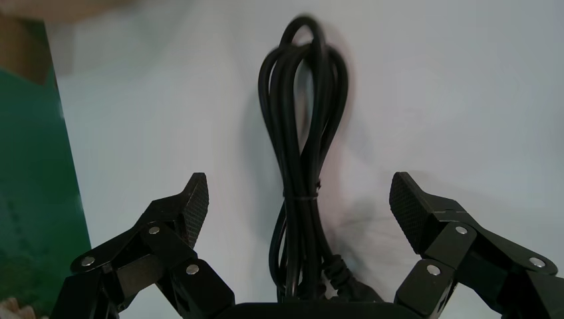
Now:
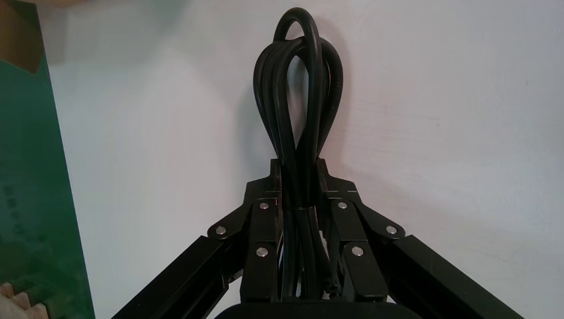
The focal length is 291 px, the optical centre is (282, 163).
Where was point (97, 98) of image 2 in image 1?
[105, 106]
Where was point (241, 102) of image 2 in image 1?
[245, 106]
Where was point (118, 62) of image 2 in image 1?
[125, 72]
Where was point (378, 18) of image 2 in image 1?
[371, 24]
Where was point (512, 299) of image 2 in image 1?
hidden
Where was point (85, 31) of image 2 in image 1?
[92, 43]
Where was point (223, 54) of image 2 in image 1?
[227, 62]
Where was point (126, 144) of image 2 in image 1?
[134, 150]
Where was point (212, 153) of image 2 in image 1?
[218, 156]
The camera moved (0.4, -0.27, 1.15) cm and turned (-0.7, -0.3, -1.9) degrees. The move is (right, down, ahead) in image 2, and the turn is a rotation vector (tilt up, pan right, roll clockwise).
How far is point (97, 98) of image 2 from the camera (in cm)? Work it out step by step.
Match in image 1: (105, 106)
Lens distortion: small
Without the rotation = (105, 106) rotated by (0.7, 0.3, 1.9) degrees = (109, 97)
Disparity in x = 109 - 97 = 12 px
Pixels from centre = 109 - 282 = -173 px
Depth = (focal length · move right - pixels from centre · move ahead) / disparity = (291 · 0.4 - (-173) · 1.15) / 12 = (116.4 - (-198.95)) / 12 = 315.35 / 12 = 26.3 cm
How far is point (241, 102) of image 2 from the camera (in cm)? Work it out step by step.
Match in image 1: (245, 106)
Lens distortion: small
Without the rotation = (245, 106) rotated by (0.7, 0.3, 1.9) degrees = (248, 101)
Disparity in x = 248 - 241 = 7 px, too small to triangulate
Depth by eye ≈ 19.6 cm
